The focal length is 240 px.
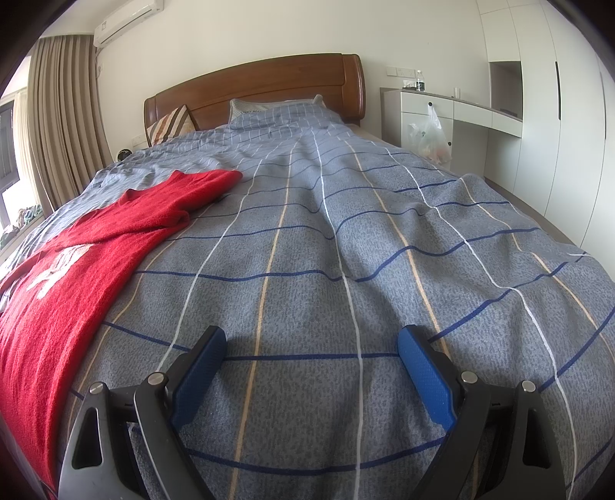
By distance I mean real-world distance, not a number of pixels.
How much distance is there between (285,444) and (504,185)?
2.49m

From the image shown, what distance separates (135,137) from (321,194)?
7.971ft

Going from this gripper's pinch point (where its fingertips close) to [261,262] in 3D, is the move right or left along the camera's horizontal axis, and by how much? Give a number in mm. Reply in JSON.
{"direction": "left", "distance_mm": 32}

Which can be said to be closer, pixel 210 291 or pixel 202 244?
pixel 210 291

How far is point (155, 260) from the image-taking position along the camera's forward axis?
155 millimetres

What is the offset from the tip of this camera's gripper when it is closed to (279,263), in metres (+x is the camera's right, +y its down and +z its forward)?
(-0.020, -0.037, 0.014)

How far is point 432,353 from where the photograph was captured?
0.07m

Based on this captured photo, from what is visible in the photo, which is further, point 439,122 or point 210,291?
point 439,122

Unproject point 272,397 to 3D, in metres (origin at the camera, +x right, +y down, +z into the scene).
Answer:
(-0.015, 0.051, 0.079)

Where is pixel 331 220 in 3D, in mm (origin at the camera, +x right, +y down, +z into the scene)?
(17, -36, 190)

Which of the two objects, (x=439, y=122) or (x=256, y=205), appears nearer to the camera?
(x=256, y=205)

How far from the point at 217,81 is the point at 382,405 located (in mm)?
2035

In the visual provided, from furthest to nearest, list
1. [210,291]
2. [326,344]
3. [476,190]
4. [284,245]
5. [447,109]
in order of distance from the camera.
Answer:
[447,109], [476,190], [284,245], [210,291], [326,344]

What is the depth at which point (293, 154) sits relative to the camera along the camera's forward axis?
1.250 feet

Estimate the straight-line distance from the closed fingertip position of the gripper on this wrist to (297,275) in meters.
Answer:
0.03

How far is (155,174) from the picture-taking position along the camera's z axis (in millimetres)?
544

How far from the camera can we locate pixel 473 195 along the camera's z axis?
0.18m

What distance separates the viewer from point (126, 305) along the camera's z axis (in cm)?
11.9

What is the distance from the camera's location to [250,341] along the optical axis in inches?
3.98

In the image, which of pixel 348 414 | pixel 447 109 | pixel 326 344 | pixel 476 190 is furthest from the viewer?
pixel 447 109

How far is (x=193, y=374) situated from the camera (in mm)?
69

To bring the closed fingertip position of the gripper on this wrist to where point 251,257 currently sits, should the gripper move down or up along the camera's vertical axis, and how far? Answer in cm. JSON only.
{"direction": "up", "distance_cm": 4.1}

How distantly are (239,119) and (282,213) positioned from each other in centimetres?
142.3

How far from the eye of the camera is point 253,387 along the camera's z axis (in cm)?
8.3

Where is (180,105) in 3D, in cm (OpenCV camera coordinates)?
(-105.4, -127.8, 136.5)

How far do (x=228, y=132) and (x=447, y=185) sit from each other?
50.93 inches

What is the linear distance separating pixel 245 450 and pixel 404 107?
1666 millimetres
